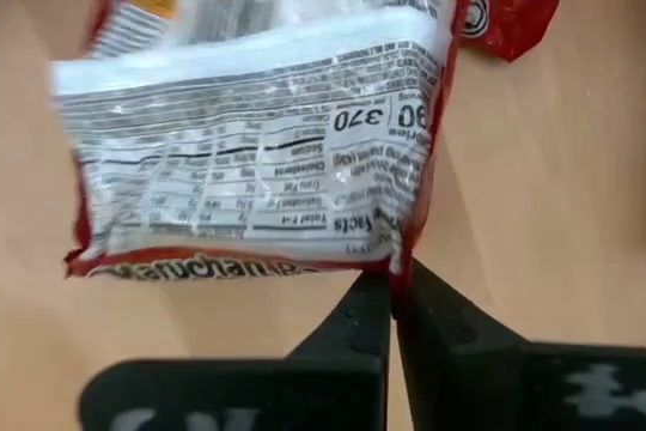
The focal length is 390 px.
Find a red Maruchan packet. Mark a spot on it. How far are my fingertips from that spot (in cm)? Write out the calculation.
Where the fingertips would meet: at (387, 282), depth: about 10.9 cm
Red Maruchan packet: at (506, 23), depth: about 14.8 cm
Forward = object depth - fingertip depth = 14.8 - 10.9 = 3.9 cm
Right of the fingertips: about 5.0 cm
Down from the fingertips: about -9.3 cm
Distance = sqrt(forward^2 + right^2 + down^2) = sqrt(3.9^2 + 5.0^2 + (-9.3)^2) = 11.3 cm
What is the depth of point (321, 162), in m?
0.12
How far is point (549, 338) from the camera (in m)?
0.19
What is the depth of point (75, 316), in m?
0.17
